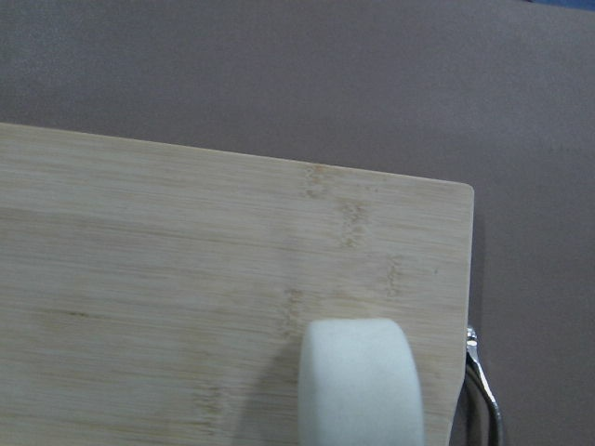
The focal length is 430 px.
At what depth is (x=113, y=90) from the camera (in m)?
0.20

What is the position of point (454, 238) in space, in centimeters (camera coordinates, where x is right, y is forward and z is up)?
(6.6, 18.2, -0.5)

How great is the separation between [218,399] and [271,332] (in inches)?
1.26

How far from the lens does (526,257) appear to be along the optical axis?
0.20 metres

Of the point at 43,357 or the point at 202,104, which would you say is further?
the point at 202,104

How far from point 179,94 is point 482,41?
0.15 m

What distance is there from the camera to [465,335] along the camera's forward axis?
0.577ft

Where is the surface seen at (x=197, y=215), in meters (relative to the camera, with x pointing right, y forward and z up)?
(-0.041, 0.178, 0.004)

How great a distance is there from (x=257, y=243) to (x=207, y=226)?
0.071 feet

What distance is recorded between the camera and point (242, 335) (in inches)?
6.72

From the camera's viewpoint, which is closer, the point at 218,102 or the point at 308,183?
the point at 308,183

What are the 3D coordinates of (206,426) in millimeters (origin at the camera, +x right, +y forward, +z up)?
(-35, 165, -77)

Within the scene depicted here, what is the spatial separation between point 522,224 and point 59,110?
221mm

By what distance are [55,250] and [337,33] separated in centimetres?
16.2

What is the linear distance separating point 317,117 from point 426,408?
13.5cm

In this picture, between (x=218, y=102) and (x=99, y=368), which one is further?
(x=218, y=102)

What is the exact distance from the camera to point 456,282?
0.18m

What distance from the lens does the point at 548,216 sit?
0.664 ft

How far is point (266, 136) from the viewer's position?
0.664 feet

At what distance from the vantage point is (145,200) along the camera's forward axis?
0.585 feet

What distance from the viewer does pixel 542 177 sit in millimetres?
206
